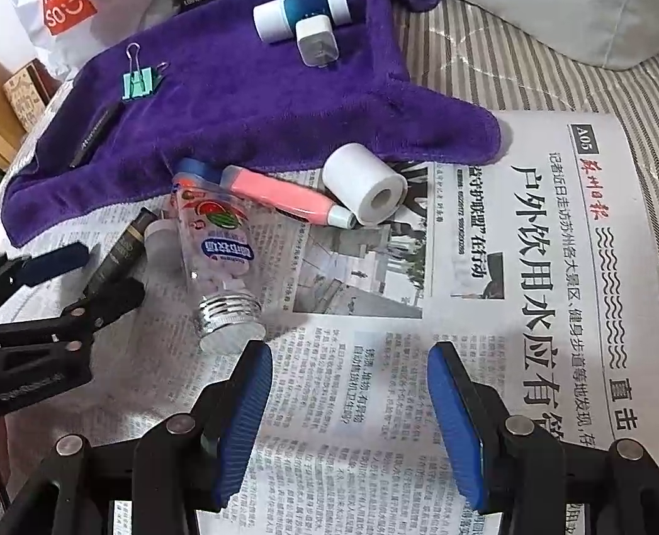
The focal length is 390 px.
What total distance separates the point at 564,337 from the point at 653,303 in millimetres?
50

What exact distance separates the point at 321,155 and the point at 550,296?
13.6cm

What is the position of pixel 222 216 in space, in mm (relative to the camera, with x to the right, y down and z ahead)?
(-53, -25, 186)

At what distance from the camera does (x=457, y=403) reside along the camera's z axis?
0.288ft

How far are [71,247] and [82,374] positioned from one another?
0.116 meters

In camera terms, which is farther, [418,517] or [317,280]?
[317,280]

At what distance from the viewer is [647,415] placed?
110 millimetres

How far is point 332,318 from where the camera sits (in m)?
0.174

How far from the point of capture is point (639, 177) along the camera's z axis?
0.157 m

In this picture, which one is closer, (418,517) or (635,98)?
(418,517)

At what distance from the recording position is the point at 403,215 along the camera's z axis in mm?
187

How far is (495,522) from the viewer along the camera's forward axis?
0.372 ft

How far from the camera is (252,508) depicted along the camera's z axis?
0.137 m

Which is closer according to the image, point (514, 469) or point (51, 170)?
point (514, 469)

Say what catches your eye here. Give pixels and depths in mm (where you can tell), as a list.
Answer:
- newspaper (530, 296): 151 mm
- white roll (364, 182): 170 mm
- clear candy bottle (216, 259)
- pink tube (279, 195): 199 mm

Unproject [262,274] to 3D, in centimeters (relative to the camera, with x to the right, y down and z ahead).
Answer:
(-3.4, 0.4, 19.5)

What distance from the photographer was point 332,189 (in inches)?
7.29

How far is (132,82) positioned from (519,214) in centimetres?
34.5
